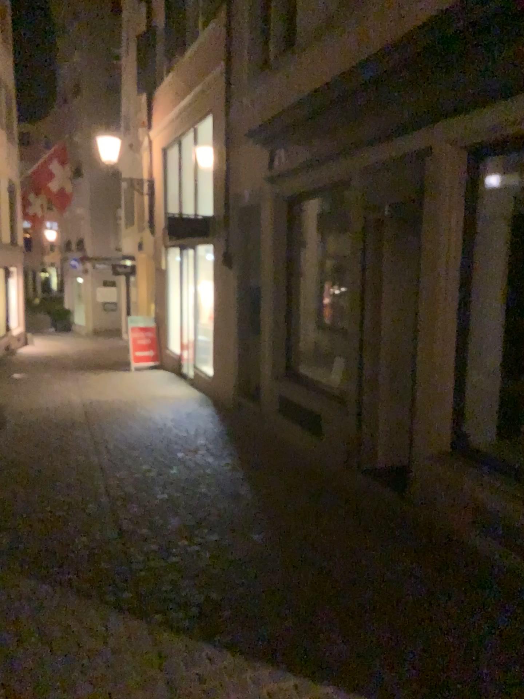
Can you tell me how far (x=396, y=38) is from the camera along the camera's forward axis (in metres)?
3.84

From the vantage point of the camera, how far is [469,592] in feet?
9.96

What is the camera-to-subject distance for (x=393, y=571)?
3.32 m

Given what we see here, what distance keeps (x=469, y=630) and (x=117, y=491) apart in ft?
9.59

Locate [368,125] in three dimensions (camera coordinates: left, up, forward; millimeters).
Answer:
(-824, 1655, 4508)

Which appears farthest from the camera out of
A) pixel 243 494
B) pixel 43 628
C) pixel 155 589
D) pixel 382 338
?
pixel 382 338

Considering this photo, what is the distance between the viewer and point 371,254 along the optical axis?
4875 millimetres

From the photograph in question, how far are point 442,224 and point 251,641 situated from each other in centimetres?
273

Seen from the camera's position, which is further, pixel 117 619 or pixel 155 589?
pixel 155 589

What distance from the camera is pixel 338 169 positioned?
16.1ft

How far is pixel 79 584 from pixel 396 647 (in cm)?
172

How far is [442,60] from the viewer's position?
12.0 ft

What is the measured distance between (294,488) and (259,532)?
889 mm

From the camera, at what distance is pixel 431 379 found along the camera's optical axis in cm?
399

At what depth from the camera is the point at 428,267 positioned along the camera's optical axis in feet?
13.0

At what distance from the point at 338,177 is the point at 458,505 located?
2.76 m

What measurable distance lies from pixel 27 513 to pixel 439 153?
3.76m

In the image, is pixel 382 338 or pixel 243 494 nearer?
pixel 243 494

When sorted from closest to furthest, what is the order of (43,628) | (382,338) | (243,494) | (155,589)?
(43,628), (155,589), (243,494), (382,338)

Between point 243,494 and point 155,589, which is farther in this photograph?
point 243,494

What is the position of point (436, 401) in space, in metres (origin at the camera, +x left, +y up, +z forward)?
(-1.20, -0.41, 4.01)

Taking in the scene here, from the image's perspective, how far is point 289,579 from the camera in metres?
3.26

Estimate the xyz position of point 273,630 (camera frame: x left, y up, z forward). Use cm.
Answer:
(-6, -135, 275)
